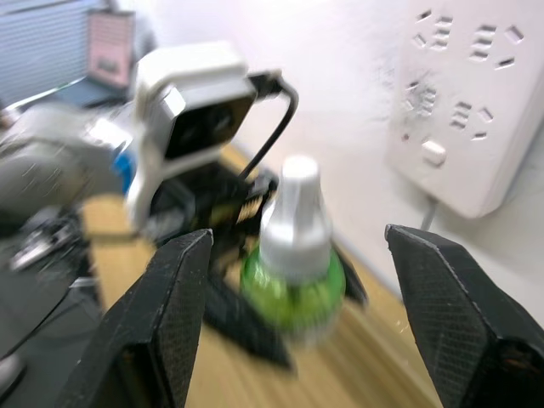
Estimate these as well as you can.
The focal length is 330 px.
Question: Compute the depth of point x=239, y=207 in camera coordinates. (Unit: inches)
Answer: 6.9 inches.

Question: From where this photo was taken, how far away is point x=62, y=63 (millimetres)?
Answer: 1082 millimetres.

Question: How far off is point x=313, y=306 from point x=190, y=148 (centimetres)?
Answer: 8.8 centimetres.

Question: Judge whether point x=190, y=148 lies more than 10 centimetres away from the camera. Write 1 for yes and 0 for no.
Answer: 1

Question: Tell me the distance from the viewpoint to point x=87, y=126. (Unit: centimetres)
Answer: 22.5 centimetres.

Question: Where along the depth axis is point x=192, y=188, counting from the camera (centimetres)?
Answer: 16.1 centimetres.

